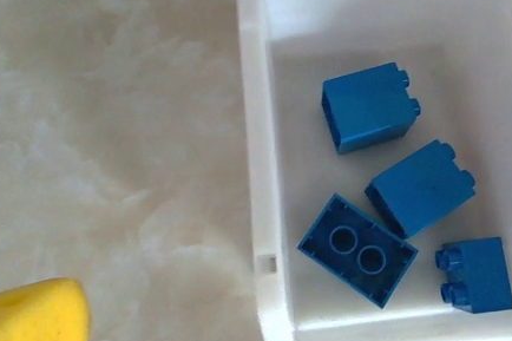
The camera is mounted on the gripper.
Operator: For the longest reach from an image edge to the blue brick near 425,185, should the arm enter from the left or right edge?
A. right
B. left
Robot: B. left
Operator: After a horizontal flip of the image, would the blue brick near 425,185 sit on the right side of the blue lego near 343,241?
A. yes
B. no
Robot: B. no
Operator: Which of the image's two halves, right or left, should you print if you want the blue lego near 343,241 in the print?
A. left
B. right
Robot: B. right
